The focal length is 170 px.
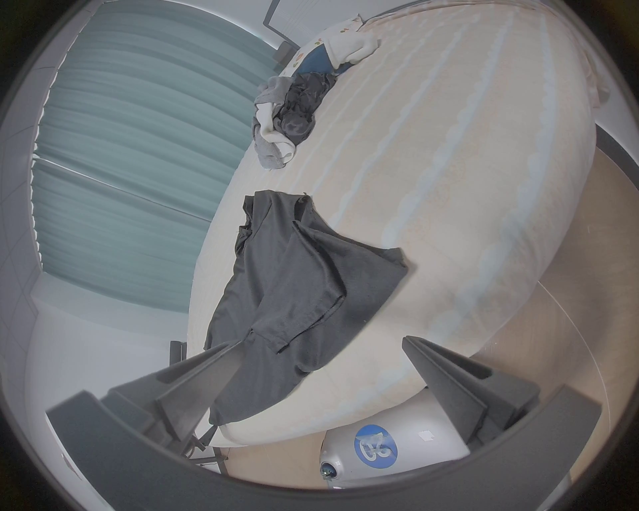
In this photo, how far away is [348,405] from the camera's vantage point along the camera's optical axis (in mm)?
126

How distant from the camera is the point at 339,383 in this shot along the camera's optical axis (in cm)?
13.7

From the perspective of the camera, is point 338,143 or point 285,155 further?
point 285,155

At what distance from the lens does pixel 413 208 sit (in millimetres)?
132

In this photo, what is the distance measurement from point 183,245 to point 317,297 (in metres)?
2.086

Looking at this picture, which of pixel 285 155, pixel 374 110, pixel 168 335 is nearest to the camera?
pixel 374 110

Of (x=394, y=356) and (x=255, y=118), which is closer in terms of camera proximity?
(x=394, y=356)

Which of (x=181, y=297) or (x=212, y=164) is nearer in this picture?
(x=212, y=164)

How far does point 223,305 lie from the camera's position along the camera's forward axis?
41.6 cm

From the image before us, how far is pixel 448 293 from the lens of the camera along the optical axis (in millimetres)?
99

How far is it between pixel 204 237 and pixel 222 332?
5.534 feet

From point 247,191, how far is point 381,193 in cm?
56.2

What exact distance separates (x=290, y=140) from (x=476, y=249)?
1.314 ft

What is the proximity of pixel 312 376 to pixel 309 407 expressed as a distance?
0.039m

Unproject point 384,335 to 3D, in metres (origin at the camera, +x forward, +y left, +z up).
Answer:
(0.123, -0.051, -0.062)

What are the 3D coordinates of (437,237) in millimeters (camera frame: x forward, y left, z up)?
(112, -87, 14)

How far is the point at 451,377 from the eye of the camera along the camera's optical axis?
47 millimetres

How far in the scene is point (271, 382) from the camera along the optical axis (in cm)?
19.5

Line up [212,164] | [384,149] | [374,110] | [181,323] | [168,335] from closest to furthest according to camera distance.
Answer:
[384,149] → [374,110] → [212,164] → [168,335] → [181,323]

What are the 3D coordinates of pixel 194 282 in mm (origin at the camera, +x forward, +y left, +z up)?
(1226, 1036, -222)

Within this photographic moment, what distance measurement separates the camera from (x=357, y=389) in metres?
0.124

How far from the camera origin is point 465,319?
0.088 metres

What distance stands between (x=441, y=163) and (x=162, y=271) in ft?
8.489
